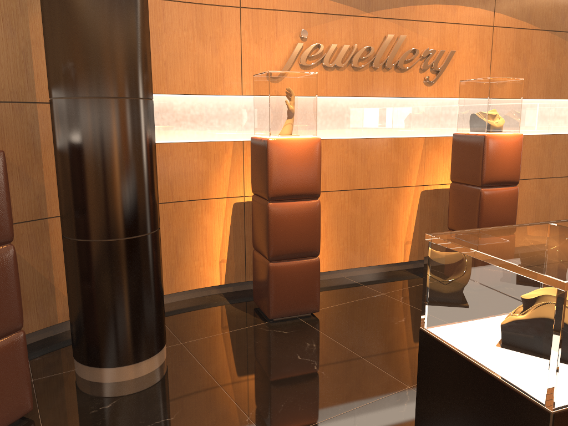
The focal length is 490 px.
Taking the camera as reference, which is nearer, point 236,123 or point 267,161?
point 267,161

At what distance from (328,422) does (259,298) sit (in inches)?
62.9

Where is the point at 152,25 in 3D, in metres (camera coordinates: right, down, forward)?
(-1.06, -1.51, 3.97)

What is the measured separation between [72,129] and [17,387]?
145 cm

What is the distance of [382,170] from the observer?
5065mm

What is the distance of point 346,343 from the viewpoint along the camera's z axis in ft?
12.0

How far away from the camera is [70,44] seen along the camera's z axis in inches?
108

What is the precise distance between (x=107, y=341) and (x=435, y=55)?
410 centimetres

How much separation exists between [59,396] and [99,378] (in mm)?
251

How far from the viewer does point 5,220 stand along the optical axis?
99.5 inches

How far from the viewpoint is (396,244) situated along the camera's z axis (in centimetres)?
529

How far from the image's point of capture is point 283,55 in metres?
4.49

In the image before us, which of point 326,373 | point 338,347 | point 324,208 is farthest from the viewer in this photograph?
point 324,208

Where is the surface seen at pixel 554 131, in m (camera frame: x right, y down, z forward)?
(3.19, -0.96, 5.80)

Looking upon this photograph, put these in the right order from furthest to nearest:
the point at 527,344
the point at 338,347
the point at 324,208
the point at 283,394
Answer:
1. the point at 324,208
2. the point at 338,347
3. the point at 283,394
4. the point at 527,344

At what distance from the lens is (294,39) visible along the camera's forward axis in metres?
4.50

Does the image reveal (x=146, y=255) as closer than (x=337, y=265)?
Yes

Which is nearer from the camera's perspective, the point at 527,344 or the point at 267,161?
the point at 527,344

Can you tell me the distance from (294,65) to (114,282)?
8.55 ft

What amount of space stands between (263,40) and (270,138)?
1156mm

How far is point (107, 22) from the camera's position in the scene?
2759 millimetres

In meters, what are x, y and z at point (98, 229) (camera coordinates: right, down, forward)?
(-1.11, 0.10, 2.94)

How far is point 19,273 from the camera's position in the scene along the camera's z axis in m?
3.51
